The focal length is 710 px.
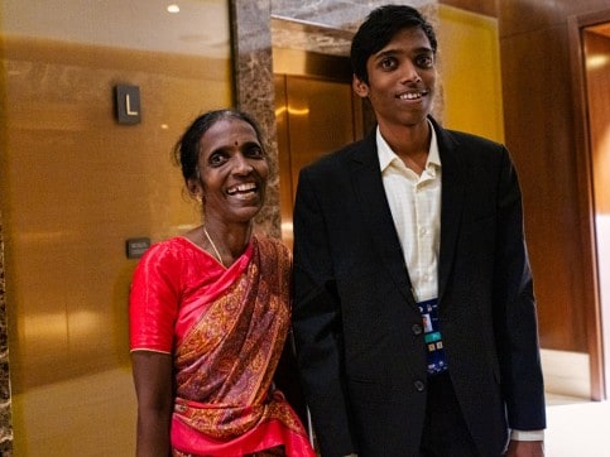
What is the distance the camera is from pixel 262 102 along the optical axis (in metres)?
3.91

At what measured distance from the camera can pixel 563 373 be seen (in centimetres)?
551

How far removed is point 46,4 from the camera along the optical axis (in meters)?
3.13

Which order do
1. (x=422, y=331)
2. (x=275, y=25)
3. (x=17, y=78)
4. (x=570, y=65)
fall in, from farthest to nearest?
(x=570, y=65)
(x=275, y=25)
(x=17, y=78)
(x=422, y=331)

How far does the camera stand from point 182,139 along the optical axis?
1.86 meters

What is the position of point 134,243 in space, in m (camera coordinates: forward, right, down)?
(3.37, -0.81, 0.07)

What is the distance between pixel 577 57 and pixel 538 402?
13.8 ft

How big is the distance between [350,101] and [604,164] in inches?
82.1

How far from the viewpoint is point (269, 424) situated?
1.62 meters

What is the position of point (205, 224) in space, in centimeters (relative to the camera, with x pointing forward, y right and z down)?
(177, -25, -1)

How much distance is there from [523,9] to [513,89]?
2.02 ft

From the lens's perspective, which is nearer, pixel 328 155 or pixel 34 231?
pixel 328 155

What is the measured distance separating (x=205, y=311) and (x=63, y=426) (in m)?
1.88

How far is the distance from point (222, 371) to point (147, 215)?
6.43ft

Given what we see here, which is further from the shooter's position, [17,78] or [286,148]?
[286,148]

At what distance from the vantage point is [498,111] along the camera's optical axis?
5.72 metres

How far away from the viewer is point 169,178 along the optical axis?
353 centimetres

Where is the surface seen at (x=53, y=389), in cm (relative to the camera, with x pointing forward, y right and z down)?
(310, -110, 70)

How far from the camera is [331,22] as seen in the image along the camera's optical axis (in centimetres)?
439

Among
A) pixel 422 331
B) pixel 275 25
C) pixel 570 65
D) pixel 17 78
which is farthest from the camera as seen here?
pixel 570 65

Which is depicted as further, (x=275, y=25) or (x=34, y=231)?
(x=275, y=25)

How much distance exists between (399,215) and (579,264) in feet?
13.5

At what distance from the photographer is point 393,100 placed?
67.8 inches
